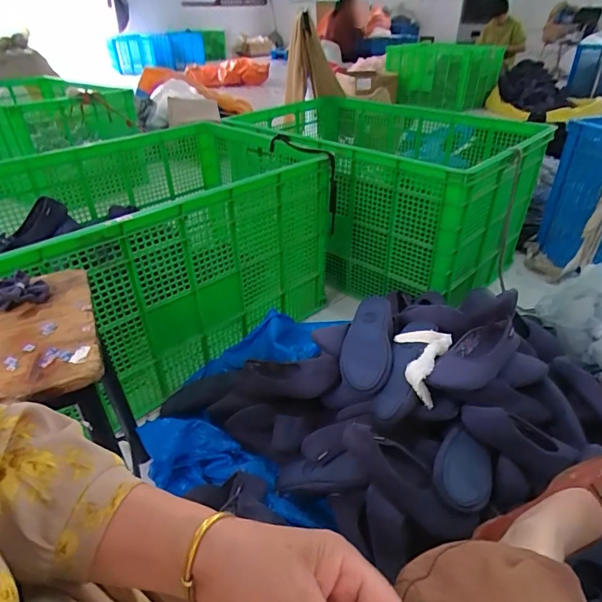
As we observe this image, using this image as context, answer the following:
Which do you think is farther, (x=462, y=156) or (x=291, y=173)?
(x=462, y=156)

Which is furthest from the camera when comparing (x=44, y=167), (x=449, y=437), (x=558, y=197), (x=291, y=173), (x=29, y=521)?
(x=558, y=197)

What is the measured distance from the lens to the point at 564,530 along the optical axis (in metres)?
0.524

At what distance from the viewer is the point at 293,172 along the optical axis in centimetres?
117.4

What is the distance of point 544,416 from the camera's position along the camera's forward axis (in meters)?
0.881

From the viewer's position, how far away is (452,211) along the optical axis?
45.40 inches

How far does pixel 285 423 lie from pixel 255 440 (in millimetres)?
131

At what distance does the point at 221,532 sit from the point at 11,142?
2574 mm

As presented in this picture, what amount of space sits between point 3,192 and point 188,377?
78.7cm

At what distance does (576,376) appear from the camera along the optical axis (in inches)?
37.20

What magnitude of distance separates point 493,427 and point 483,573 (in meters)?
0.534

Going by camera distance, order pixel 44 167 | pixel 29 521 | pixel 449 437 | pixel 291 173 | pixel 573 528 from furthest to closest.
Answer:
pixel 44 167
pixel 291 173
pixel 449 437
pixel 573 528
pixel 29 521

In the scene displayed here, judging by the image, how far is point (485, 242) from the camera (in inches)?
57.31

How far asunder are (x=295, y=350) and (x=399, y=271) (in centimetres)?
43.2

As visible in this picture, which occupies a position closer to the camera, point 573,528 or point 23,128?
point 573,528

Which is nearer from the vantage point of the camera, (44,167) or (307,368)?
(307,368)

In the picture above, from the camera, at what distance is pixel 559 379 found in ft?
3.192

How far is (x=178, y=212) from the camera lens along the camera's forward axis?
3.151 feet

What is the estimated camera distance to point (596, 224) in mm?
1493

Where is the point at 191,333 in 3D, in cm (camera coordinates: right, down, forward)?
(-29.8, 8.8, 115.9)

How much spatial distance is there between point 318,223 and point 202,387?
61.4cm

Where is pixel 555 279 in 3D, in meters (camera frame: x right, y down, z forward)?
(0.994, -0.083, 1.665)

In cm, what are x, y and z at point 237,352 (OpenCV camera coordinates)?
(-19.1, 15.5, 128.2)
